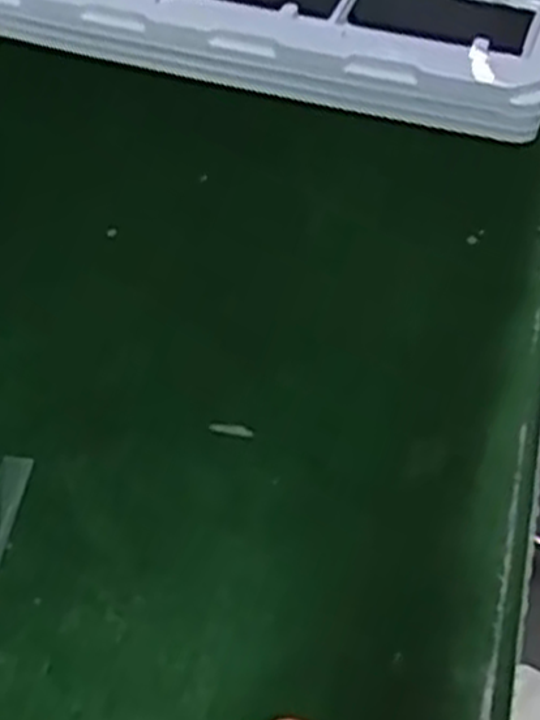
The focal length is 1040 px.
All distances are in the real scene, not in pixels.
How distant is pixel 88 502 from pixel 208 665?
0.242 feet

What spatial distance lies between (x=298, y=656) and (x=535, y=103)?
28.7cm

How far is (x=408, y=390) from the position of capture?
1.289ft

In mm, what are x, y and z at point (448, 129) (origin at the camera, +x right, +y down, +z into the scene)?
(84, -108, 501)

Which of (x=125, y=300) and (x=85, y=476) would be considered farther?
(x=125, y=300)

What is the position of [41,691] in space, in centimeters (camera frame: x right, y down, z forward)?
(-6.8, 9.8, 30.1)

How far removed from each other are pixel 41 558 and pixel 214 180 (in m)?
0.206

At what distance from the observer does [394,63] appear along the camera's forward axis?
0.489 meters

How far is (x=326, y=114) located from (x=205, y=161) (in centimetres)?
7.3

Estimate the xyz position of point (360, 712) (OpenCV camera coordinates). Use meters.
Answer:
(0.027, 0.104, 0.302)

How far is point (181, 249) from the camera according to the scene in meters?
0.444

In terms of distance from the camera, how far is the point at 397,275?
42.9 centimetres

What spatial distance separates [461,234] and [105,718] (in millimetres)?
259

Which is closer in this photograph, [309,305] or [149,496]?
[149,496]

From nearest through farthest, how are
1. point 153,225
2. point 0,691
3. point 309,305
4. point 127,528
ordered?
point 0,691 → point 127,528 → point 309,305 → point 153,225

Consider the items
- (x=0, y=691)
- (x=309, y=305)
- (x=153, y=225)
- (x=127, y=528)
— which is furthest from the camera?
(x=153, y=225)

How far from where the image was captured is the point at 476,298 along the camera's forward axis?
1.384ft

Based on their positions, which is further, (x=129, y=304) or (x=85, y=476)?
(x=129, y=304)

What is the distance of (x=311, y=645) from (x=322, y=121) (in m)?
0.280

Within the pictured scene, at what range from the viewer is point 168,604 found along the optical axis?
1.070 ft

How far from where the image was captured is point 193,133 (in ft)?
1.625

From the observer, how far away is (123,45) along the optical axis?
52.5 cm

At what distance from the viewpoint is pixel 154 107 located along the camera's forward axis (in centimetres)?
51.6
